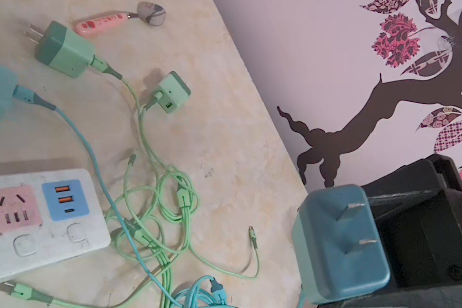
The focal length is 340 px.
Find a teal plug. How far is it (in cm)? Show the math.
Position in the image: (63, 51)
Edges: (61, 72), (83, 38)
Size in pixels = sqrt((83 - 61)**2 + (72 - 38)**2) = 40 px
Real size ~ 4.4 cm
Depth = focal length * real size / size in pixels = 340 * 4.4 / 40 = 37.4 cm
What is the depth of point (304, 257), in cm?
14.2
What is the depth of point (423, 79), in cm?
66.5
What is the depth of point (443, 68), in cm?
64.3
